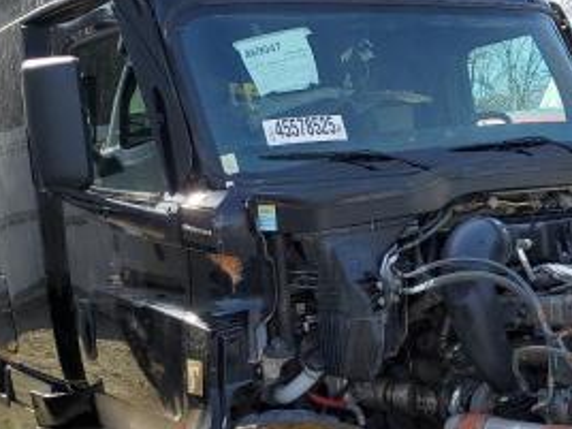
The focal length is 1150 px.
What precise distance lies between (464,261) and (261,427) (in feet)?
2.82

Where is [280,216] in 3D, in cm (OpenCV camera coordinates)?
(-2, 1, 394)

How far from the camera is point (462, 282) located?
373 centimetres

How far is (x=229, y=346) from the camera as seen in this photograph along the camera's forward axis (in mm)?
3979

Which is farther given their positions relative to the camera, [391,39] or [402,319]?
[391,39]

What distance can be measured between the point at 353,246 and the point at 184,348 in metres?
0.74

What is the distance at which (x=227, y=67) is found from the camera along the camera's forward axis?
14.2 feet

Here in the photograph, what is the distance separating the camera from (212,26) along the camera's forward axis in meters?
4.37

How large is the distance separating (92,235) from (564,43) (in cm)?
224

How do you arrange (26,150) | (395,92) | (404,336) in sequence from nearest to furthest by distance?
(404,336) < (395,92) < (26,150)

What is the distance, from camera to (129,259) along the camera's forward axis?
4598mm

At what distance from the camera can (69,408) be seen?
509 cm

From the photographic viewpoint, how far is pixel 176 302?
428 cm

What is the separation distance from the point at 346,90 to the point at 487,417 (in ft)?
4.82

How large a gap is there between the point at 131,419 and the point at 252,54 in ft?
5.12

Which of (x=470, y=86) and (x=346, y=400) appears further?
(x=470, y=86)

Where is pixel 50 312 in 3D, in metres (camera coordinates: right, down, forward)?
(-1.07, 0.45, 5.28)

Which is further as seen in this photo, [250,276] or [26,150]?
[26,150]

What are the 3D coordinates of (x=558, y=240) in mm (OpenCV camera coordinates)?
(1012, 94, 4223)

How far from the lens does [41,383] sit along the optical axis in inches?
213

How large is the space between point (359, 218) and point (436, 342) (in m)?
0.50

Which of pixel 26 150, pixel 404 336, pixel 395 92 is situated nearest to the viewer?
pixel 404 336

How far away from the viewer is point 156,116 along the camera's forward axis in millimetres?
4343
